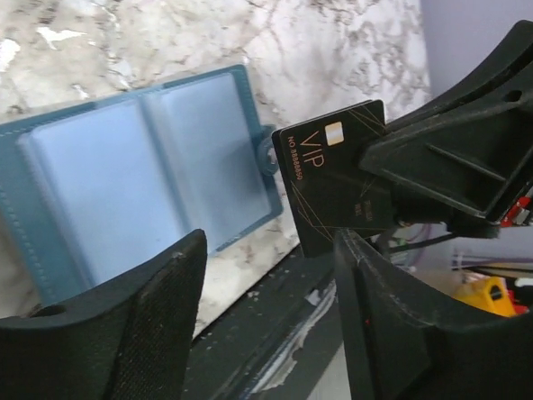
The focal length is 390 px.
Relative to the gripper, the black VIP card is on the right.
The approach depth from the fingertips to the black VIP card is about 5.0 centimeters.
